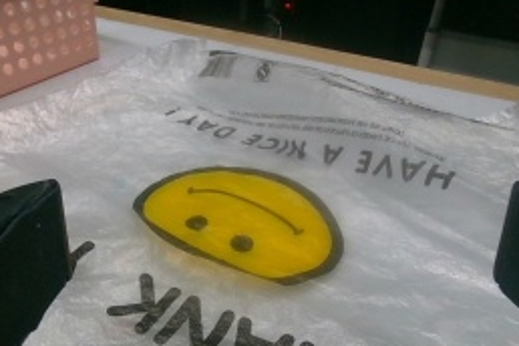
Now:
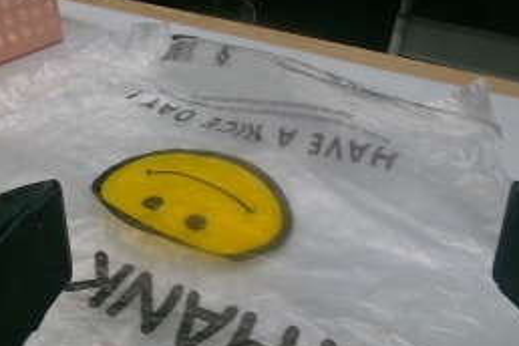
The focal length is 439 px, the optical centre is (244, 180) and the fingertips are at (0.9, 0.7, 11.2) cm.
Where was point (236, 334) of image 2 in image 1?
out of view
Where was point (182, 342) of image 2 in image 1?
out of view
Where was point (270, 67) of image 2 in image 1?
[313, 82]
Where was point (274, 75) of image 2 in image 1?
[318, 90]
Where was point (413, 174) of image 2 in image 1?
[471, 194]
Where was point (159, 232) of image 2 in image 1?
[205, 254]
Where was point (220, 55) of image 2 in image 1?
[260, 71]
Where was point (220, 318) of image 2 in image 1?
out of view
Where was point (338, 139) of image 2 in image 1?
[389, 157]
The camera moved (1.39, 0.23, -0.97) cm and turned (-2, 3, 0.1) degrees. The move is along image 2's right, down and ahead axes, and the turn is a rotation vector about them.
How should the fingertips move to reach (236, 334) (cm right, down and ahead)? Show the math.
Same point in image 1: out of view, so can't triangulate
Depth by eye ≈ 18.7 cm
Right of the camera = (x - centre x) * depth / focal length = (236 - 244) * 18.7 / 439 = -0.3 cm
Down from the camera = (y - centre y) * depth / focal length = (334 - 180) * 18.7 / 439 = 6.6 cm
From the fingertips = (right, down, depth) - fingertips = (-0.3, 6.6, 18.7) - (0.9, 0.7, 11.2) = (-1.2, 5.9, 7.5) cm
Between the fingers? no
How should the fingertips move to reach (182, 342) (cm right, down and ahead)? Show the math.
Same point in image 1: out of view, so can't triangulate
Depth by eye ≈ 18.2 cm
Right of the camera = (x - centre x) * depth / focal length = (182 - 244) * 18.2 / 439 = -2.6 cm
Down from the camera = (y - centre y) * depth / focal length = (342 - 180) * 18.2 / 439 = 6.7 cm
From the fingertips = (right, down, depth) - fingertips = (-2.6, 6.7, 18.2) - (0.9, 0.7, 11.2) = (-3.5, 6.0, 7.0) cm
Between the fingers? no
